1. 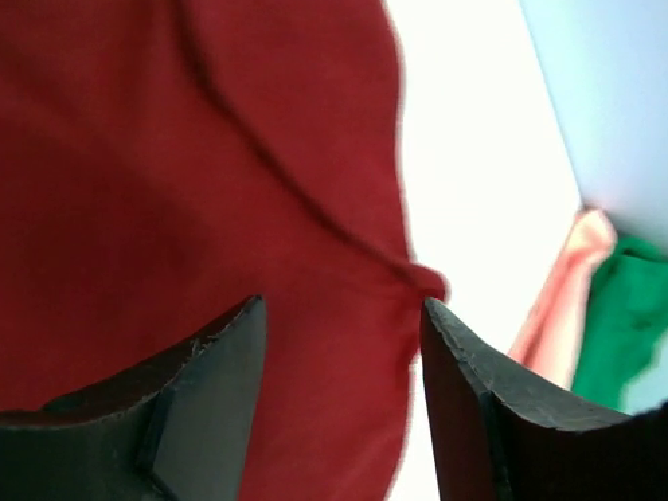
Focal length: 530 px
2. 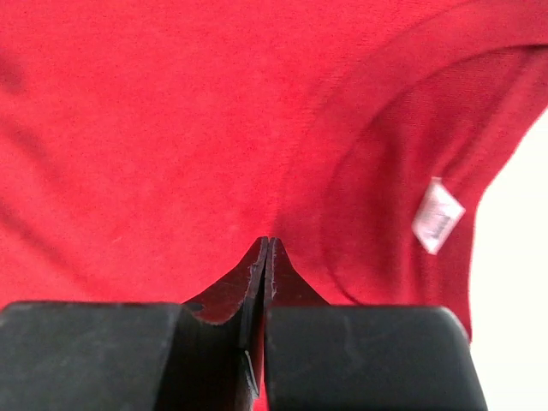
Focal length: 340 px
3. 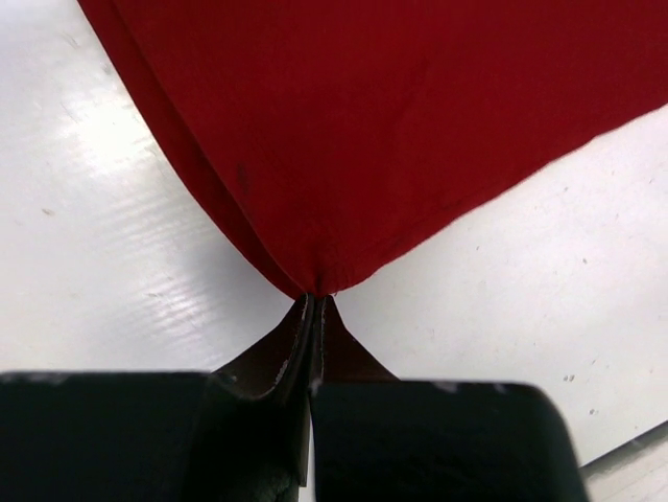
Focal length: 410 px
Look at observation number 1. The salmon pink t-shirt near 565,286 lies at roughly 395 millimeters from the camera.
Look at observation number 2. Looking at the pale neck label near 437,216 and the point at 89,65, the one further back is the pale neck label near 437,216.
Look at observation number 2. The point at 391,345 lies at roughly 31 millimeters from the camera.
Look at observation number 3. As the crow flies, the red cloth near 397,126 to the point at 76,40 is 138 millimeters.
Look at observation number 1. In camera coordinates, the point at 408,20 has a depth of 212 millimeters.
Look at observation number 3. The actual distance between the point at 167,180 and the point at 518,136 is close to 174 millimeters.
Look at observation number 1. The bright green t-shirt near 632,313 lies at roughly 412 millimeters from the camera.
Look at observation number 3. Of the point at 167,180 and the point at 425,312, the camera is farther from the point at 425,312.
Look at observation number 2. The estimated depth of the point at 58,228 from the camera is 154 millimeters.
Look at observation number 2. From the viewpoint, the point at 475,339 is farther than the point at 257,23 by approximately 86 millimeters.
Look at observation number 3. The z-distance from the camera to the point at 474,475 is 29 millimeters.
